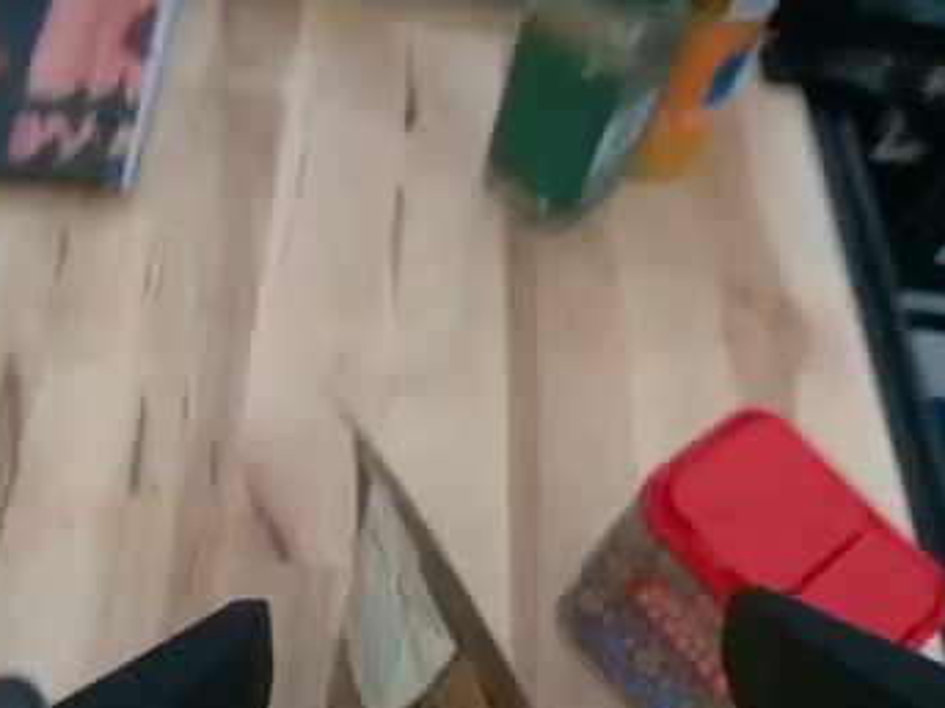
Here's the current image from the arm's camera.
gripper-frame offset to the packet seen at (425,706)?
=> 0.3 in left / 1.7 in down / 1.9 in forward
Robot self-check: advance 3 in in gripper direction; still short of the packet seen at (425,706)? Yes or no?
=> no
